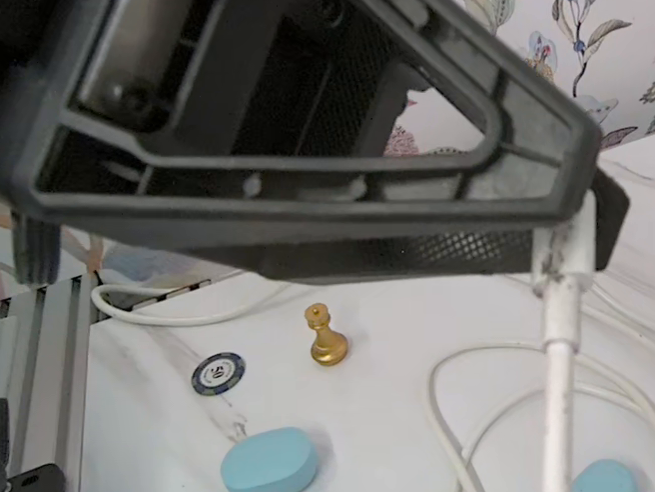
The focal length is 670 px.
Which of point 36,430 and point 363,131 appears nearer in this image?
point 363,131

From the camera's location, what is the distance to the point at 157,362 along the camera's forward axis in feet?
2.04

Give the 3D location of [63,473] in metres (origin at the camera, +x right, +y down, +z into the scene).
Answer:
(-0.175, 0.151, 0.551)

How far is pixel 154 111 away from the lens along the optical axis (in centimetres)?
11.3

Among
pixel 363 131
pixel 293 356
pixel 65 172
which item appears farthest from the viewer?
pixel 293 356

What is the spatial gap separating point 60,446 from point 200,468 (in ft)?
0.38

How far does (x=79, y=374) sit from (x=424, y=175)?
587 mm

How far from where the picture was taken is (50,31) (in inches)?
4.58

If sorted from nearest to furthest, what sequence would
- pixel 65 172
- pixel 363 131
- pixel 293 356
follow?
pixel 65 172 → pixel 363 131 → pixel 293 356

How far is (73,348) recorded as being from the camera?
661 mm

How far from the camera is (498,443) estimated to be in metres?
0.46

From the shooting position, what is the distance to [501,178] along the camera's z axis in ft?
0.30

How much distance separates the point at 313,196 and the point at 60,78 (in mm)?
39

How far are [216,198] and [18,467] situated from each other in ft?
1.73

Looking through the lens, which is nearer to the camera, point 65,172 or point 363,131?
point 65,172

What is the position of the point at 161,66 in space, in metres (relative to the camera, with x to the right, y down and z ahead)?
(-0.023, -0.025, 0.113)

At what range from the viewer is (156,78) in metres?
0.11

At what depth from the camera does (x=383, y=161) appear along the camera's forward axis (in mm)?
96

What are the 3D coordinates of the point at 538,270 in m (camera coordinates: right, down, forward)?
(0.032, 0.003, 0.097)

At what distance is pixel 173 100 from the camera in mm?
114
